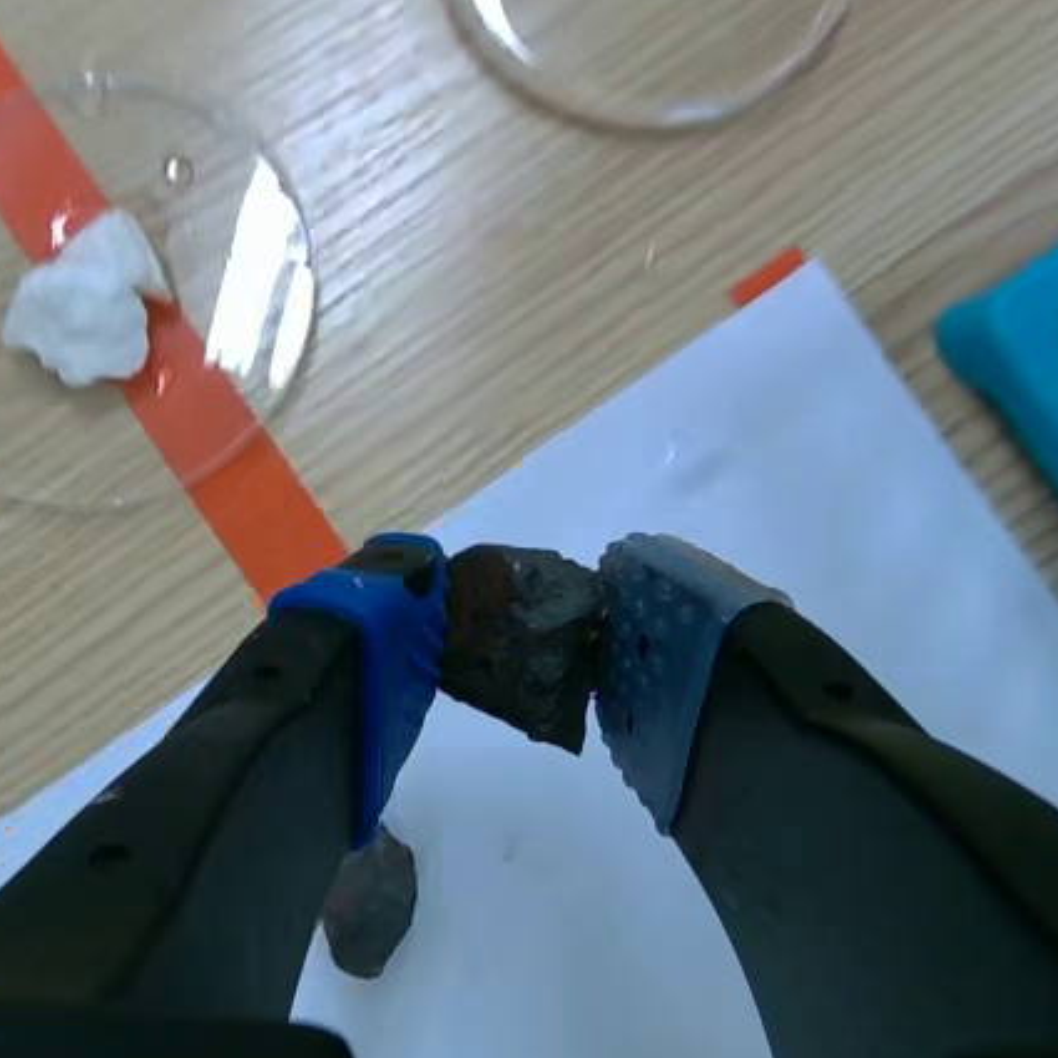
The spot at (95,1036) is 140 millimetres above the table.
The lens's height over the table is 196 millimetres.
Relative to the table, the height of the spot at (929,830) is 114 millimetres.
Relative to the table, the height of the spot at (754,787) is 86 millimetres.
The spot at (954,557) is 0 millimetres above the table.
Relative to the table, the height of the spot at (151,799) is 107 millimetres.
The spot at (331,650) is 83 millimetres above the table.
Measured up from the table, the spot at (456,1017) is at 0 millimetres.
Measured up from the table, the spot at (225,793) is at 107 millimetres.
